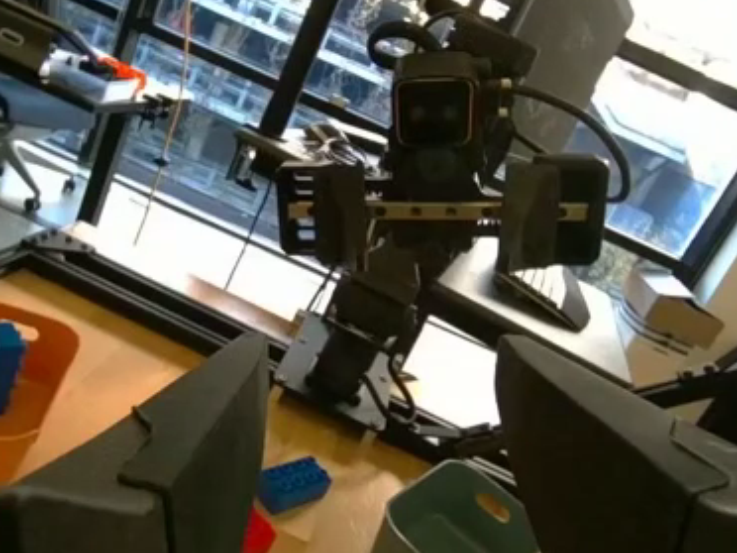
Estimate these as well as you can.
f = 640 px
depth of pixel (x=167, y=72)
11.3 ft
Which object lies further away from the lens, pixel (x=696, y=131) or pixel (x=563, y=550)?
pixel (x=696, y=131)
how about pixel (x=720, y=131), is it farther than 16 ft from the camera
True or false?
false
Taking depth into account, what's the distance between pixel (x=167, y=72) and pixel (x=133, y=187)?
2.3 ft
Pixel (x=486, y=266) nearer to the lens than pixel (x=133, y=50)? True or false?
true
